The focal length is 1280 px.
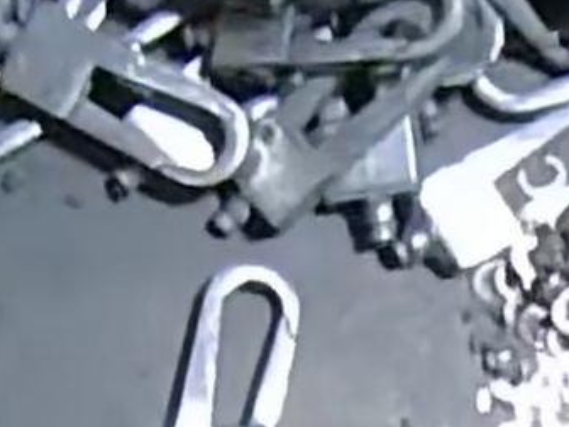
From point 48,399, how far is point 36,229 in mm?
27

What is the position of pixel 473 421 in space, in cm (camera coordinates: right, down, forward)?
(2.8, 3.1, 19.1)

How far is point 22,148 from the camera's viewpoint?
0.198 meters

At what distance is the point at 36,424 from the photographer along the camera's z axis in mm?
186

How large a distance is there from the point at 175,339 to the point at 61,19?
52mm

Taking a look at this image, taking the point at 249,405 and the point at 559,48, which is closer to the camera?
the point at 249,405

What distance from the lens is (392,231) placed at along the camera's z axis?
0.637 feet

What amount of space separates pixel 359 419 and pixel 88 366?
4.1cm

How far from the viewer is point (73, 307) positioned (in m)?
0.194

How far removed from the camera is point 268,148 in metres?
0.193

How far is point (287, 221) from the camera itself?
0.195 metres

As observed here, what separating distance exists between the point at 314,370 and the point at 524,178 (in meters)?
0.046

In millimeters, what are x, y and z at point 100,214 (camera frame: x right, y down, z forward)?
(-29, 0, 198)

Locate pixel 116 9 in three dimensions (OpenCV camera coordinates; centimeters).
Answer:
(-2.7, -3.3, 20.7)

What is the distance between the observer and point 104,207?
19.8cm

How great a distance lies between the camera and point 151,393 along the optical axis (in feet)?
0.618

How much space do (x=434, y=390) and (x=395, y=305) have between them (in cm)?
1.4

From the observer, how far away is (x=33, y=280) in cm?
19.4
